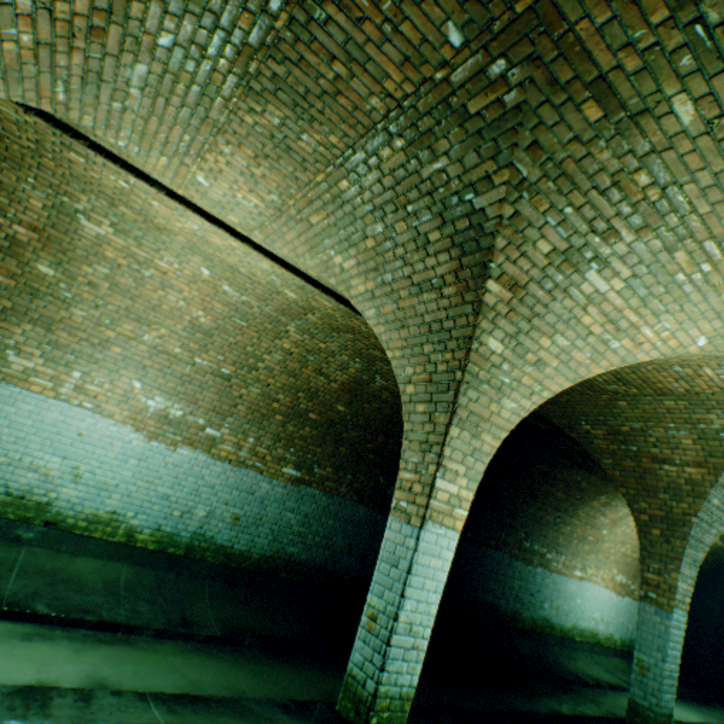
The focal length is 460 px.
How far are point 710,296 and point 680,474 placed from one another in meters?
3.79

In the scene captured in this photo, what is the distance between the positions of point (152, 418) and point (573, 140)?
271 inches

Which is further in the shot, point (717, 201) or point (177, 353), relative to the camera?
point (177, 353)

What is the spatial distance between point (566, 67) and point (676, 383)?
440 cm

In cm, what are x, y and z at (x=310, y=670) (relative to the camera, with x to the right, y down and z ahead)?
(-70, 435, 634)

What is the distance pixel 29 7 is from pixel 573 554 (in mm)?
15252

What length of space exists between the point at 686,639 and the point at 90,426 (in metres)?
21.6

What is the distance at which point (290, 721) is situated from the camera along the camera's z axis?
4402 millimetres

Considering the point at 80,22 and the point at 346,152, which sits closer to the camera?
the point at 80,22

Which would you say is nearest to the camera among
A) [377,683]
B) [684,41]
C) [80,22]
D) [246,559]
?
[684,41]

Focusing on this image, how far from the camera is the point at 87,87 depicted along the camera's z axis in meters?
3.53

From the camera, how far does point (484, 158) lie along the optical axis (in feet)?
10.0

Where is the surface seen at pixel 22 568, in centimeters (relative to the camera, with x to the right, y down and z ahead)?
(-428, 262, 595)

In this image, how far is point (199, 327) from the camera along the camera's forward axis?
24.1ft

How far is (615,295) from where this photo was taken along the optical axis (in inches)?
147

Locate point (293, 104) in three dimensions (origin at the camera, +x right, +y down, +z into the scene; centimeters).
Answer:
(-50, -191, 347)

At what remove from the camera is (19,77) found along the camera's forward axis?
327 centimetres

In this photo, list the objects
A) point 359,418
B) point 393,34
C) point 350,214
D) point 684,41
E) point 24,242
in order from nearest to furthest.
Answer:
point 684,41
point 393,34
point 350,214
point 24,242
point 359,418

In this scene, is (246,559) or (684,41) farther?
(246,559)

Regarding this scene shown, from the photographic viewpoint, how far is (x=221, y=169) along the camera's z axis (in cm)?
456

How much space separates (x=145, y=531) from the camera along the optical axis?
7.21 metres

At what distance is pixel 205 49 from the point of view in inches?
125

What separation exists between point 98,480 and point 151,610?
2.05 meters
